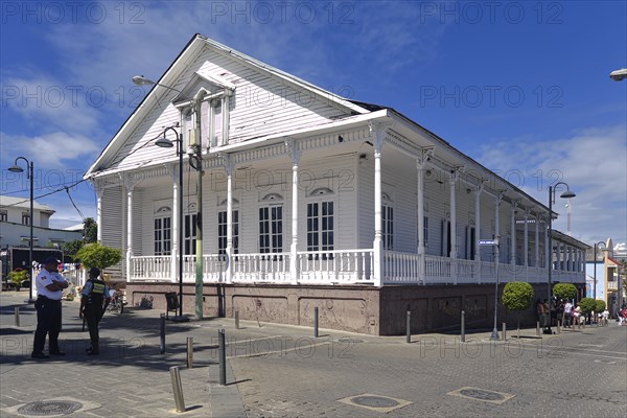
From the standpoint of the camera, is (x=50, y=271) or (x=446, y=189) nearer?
(x=50, y=271)

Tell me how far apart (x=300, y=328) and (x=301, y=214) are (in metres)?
5.01

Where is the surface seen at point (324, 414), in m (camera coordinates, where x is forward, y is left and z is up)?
(6.95, -0.14, -2.58)

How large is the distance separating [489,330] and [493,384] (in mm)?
11804

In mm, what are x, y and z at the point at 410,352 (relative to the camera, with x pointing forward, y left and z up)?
(12711, -2220, -3299)

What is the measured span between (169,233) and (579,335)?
57.2 feet

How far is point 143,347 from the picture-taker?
12047mm

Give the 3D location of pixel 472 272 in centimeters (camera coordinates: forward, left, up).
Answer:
(2139, -616, -244)

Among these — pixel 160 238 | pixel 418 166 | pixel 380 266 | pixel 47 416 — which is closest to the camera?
pixel 47 416

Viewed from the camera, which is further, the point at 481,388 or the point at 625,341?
the point at 625,341

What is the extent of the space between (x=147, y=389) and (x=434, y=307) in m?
11.5

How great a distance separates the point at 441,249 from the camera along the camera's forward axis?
81.1 feet

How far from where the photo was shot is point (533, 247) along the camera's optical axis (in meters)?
42.5

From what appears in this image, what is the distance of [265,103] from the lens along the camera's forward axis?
1875 cm

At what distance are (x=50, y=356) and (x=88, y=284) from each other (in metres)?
1.51

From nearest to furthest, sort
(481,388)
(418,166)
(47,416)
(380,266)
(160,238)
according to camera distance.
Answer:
(47,416) → (481,388) → (380,266) → (418,166) → (160,238)

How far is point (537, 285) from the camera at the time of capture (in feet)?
98.2

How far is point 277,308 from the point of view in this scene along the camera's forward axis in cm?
1689

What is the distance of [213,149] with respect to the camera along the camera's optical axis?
1936 cm

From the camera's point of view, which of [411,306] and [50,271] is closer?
[50,271]

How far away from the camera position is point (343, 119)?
16.0 metres

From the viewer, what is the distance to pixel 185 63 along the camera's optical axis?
21266 millimetres

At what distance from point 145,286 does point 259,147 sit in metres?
7.21
